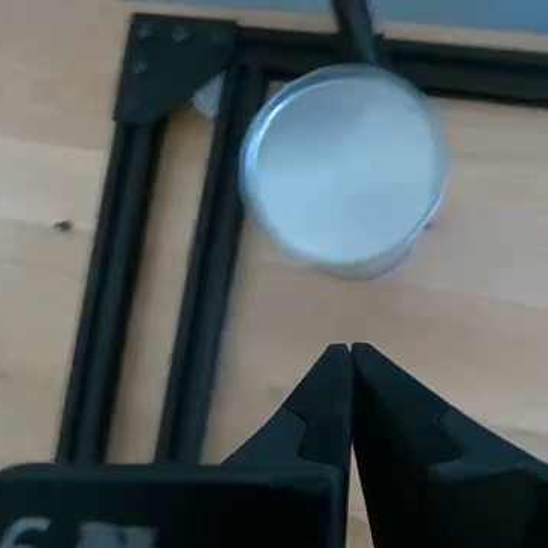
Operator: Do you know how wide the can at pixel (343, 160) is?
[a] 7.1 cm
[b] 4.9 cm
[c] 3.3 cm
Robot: [a] 7.1 cm
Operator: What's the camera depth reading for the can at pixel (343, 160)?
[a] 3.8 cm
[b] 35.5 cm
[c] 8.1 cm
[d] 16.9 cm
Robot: [d] 16.9 cm
